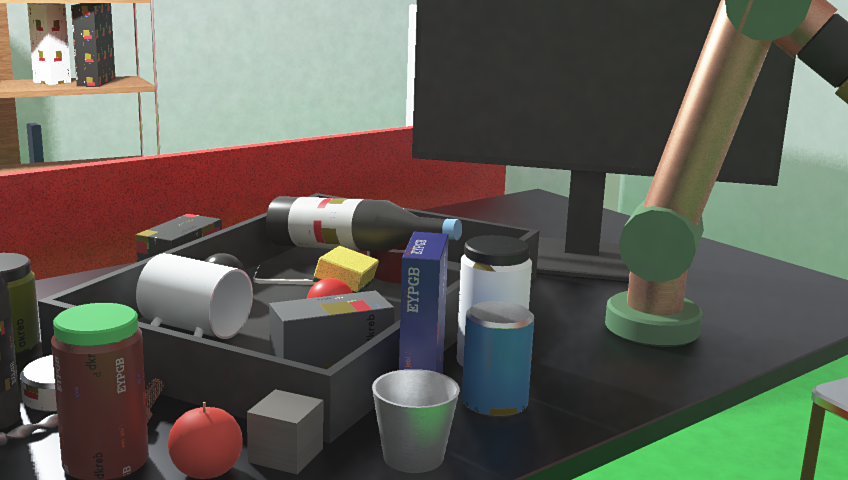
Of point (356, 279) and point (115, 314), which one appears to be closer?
point (115, 314)

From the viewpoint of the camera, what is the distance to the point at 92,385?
87.4 cm

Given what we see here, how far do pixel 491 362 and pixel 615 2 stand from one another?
67.9 cm

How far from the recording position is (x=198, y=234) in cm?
143.2

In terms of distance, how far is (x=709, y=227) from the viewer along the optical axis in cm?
456.4

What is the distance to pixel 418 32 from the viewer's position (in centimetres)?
153.3

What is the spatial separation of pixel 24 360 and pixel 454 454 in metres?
0.539

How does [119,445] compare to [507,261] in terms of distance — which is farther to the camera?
[507,261]

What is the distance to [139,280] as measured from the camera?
3.992ft

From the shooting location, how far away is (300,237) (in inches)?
57.32

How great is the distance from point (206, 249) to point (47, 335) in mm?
295

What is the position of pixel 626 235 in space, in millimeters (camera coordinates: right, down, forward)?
(258, -6, 1243)

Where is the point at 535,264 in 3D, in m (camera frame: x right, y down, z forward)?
(0.171, 0.038, 1.496)

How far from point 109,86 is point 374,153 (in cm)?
106.5

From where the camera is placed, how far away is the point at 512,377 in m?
1.044

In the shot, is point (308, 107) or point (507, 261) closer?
point (507, 261)

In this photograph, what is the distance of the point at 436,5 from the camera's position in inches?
59.65
